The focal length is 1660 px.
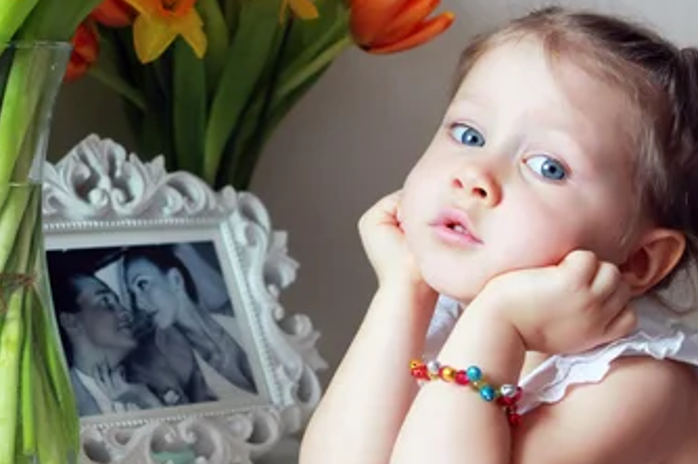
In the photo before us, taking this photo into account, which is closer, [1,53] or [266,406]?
[1,53]

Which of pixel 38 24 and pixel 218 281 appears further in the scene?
pixel 218 281

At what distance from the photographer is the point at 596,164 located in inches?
38.3

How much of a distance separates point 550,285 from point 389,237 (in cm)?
15

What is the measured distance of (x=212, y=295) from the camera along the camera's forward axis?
1.14 meters

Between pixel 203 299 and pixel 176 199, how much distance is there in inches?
2.8

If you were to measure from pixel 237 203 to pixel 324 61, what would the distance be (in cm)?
13

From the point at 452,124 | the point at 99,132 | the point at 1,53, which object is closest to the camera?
the point at 1,53

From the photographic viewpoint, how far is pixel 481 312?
94 cm

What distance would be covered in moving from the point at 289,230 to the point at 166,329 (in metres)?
0.28

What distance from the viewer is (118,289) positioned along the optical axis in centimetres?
110

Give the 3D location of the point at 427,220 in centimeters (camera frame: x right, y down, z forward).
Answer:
(5, -1, 99)

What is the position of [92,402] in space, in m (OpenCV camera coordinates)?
(-0.16, 0.11, 1.06)

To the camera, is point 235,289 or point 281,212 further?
point 281,212

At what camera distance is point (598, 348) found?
966mm

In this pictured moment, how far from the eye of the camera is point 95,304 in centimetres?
109

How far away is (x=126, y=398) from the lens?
3.53 ft

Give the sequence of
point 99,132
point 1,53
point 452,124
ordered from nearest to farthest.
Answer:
1. point 1,53
2. point 452,124
3. point 99,132

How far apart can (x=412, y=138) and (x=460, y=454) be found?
531 millimetres

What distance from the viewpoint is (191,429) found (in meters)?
1.08

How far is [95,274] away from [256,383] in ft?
0.44

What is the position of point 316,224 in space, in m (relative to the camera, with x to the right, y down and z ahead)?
(-0.03, -0.01, 1.37)

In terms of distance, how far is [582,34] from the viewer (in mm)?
1008
